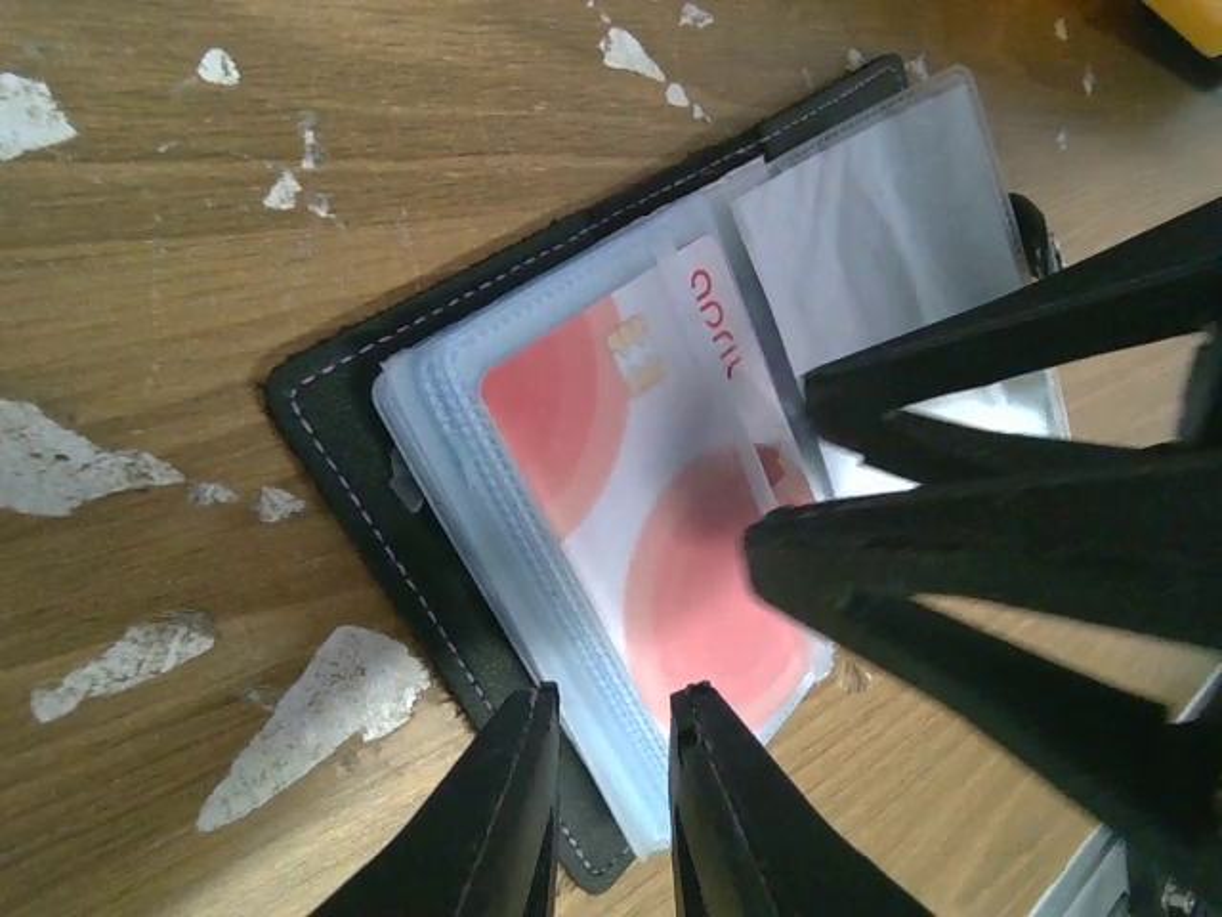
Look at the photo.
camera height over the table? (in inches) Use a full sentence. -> The lens's height over the table is 4.2 inches.
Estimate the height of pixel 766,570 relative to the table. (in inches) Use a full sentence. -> Relative to the table, the height of pixel 766,570 is 1.3 inches.
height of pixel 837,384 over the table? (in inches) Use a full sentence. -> Relative to the table, the height of pixel 837,384 is 0.9 inches.
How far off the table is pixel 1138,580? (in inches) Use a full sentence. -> Pixel 1138,580 is 3.1 inches above the table.
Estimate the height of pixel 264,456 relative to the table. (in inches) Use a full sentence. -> Pixel 264,456 is 0.0 inches above the table.
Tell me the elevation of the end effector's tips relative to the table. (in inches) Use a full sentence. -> The fingertips are 1.3 inches off the table.
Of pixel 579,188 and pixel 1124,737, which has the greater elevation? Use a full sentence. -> The one that's higher is pixel 1124,737.
